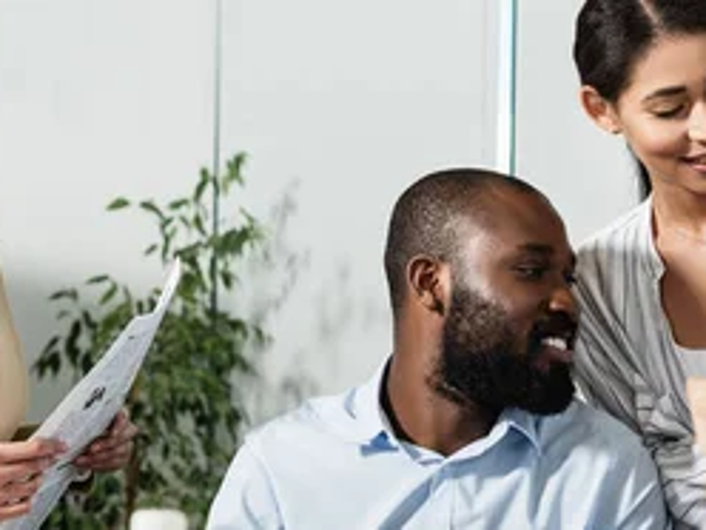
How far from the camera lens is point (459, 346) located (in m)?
2.14

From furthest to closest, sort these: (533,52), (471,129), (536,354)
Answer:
(471,129)
(533,52)
(536,354)

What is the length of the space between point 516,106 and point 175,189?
159 cm

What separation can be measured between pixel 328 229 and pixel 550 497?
2418 millimetres

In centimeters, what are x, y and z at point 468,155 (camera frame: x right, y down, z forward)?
(25, -24, 420)

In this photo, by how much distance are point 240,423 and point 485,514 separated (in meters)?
2.60

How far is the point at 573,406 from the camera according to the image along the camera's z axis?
7.18 ft

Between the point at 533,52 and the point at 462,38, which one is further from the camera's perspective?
the point at 462,38

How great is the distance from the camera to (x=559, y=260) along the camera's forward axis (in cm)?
212

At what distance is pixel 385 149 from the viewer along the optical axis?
441 centimetres

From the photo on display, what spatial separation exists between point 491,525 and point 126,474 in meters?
2.40

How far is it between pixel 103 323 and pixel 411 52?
3.08ft

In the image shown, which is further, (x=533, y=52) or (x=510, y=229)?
(x=533, y=52)

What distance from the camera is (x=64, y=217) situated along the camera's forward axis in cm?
466

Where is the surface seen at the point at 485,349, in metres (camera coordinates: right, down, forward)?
(0.14, 0.09, 2.12)

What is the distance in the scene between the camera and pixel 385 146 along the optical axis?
4417 millimetres

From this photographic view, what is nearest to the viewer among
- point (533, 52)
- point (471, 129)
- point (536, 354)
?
point (536, 354)

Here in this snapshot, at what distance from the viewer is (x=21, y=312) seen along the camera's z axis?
457 centimetres

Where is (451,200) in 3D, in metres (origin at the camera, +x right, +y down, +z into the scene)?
(0.11, -0.07, 2.20)

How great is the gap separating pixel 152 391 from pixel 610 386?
2374mm

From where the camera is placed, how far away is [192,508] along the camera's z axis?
444 cm

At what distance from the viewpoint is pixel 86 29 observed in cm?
471

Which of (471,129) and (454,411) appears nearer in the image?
(454,411)
